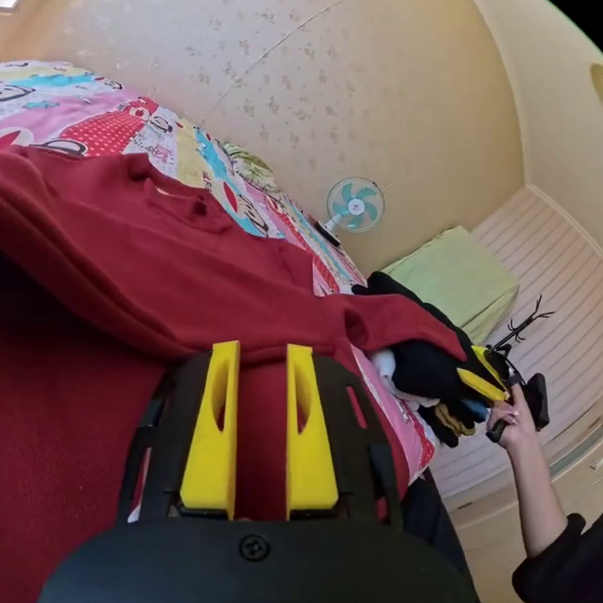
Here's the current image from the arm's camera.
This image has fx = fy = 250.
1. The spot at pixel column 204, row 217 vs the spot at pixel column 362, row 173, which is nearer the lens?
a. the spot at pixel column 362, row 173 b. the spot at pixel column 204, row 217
b
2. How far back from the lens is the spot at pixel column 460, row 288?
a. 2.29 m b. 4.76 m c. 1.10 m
a
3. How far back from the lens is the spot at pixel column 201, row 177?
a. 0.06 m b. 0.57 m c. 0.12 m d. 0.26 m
b
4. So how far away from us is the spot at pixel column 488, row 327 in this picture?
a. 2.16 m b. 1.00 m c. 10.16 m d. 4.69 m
a
